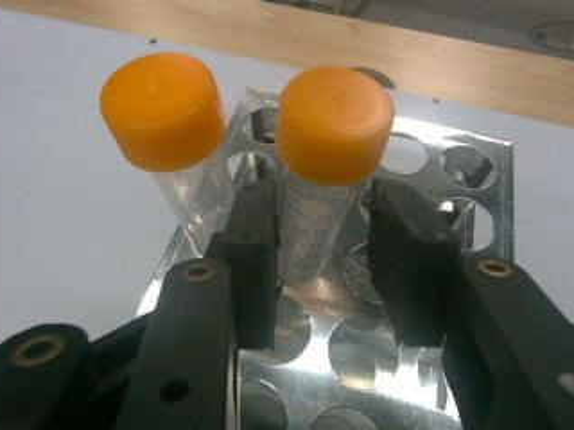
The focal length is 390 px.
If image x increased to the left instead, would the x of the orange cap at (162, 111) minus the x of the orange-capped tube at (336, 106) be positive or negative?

Positive

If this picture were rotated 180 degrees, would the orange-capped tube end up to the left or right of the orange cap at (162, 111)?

Left

